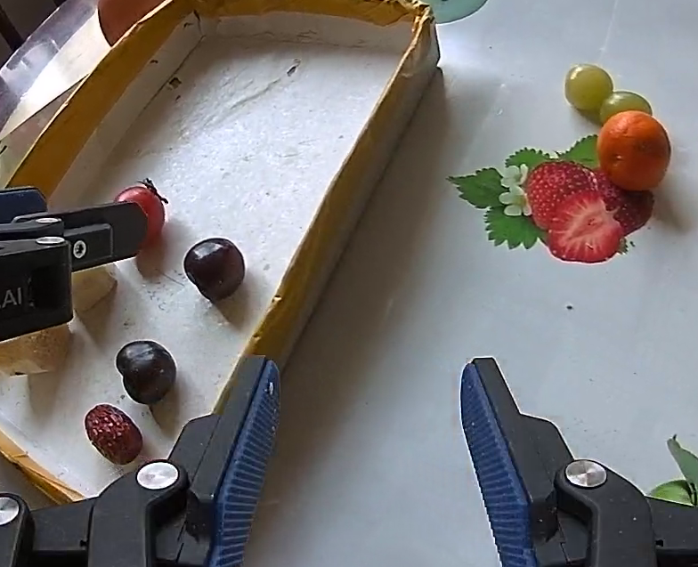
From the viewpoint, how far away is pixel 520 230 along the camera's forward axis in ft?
0.770

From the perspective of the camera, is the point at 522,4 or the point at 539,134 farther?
the point at 522,4

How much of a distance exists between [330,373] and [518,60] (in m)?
0.203

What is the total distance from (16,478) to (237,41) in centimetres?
30.7

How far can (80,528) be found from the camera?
0.240ft

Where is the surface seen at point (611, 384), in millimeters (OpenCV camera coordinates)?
(99, 41, 190)

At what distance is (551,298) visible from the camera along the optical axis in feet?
0.707

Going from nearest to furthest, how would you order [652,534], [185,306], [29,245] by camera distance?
[652,534] → [29,245] → [185,306]

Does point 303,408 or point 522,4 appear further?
point 522,4

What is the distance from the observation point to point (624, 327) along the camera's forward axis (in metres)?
0.200

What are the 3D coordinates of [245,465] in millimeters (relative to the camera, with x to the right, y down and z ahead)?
(-18, 32, 91)

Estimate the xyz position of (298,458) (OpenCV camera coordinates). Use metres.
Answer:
(-0.020, 0.069, 0.206)

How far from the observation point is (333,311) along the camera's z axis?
237mm

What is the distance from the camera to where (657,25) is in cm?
26.2

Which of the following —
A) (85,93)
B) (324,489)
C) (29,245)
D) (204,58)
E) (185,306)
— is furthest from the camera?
(204,58)

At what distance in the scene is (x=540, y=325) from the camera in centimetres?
21.1

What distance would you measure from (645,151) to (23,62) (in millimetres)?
636

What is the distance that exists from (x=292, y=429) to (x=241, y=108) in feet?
0.646

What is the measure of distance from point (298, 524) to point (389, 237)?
0.431ft

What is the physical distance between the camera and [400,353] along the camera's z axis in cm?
22.0

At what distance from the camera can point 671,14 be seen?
10.26 inches

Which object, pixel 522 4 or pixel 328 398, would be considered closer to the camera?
pixel 328 398

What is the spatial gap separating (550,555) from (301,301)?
0.156 metres
